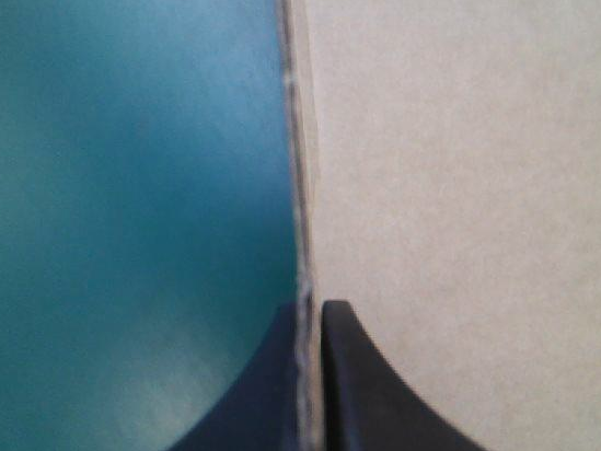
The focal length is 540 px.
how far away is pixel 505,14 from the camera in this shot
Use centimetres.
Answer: 22.4
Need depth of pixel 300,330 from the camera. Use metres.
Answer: 0.103
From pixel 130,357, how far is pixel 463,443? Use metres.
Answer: 0.200
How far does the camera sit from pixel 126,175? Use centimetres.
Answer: 23.8
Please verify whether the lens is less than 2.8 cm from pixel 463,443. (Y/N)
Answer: N
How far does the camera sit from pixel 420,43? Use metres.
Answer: 0.222
